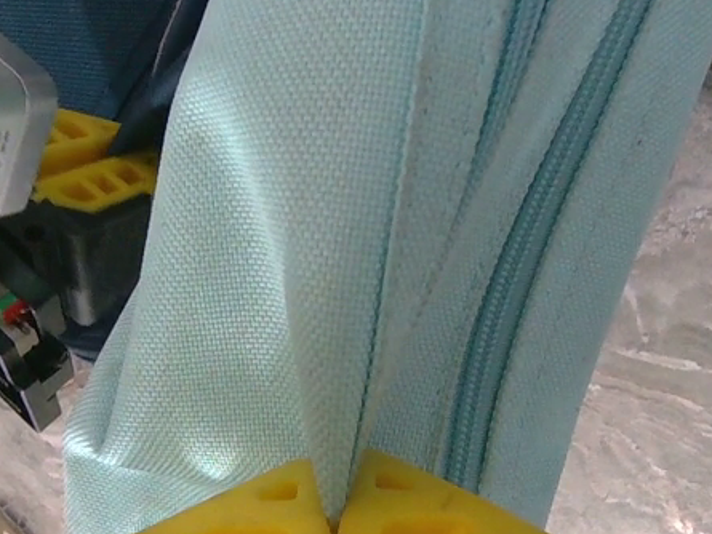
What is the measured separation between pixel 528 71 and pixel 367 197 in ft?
0.130

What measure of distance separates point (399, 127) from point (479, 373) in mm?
52

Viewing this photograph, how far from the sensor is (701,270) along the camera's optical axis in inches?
8.15

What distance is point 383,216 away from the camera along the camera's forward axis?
82 mm

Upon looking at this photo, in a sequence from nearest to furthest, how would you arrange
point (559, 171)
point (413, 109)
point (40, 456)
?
point (413, 109)
point (559, 171)
point (40, 456)

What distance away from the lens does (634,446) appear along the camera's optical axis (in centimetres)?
22.2

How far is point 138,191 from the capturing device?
21.3 cm

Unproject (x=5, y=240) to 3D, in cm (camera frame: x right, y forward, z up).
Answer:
(-10.4, 17.9, 0.8)

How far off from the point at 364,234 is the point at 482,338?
41 mm

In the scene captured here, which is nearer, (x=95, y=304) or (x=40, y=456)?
(x=95, y=304)

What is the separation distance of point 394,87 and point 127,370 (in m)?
0.066

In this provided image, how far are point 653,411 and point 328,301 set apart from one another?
0.582 feet

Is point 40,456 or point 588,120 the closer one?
point 588,120

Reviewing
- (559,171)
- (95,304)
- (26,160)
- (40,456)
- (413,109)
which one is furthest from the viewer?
(40,456)

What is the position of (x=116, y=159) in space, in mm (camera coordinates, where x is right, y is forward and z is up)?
(-87, 222, 39)

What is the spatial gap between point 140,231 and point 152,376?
0.121 metres

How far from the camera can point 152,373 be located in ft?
0.340

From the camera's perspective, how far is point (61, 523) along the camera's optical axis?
405 mm

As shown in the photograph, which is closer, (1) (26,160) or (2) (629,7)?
(2) (629,7)

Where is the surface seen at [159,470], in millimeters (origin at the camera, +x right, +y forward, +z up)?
(-34, 107, -35)

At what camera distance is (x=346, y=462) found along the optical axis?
0.083 meters

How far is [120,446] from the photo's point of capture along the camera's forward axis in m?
0.108

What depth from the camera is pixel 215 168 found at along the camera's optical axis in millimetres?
93
